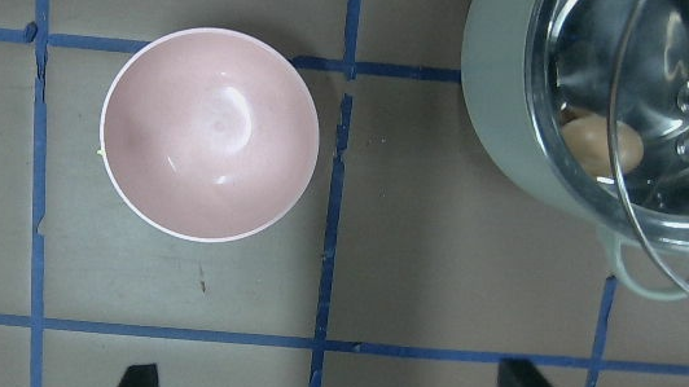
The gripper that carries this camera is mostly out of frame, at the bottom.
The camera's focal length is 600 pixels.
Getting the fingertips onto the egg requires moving 20 cm right, 5 cm up and 26 cm forward.
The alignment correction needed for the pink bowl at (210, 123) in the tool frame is 7 cm left and 6 cm up.
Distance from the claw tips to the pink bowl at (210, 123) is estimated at 33 cm.
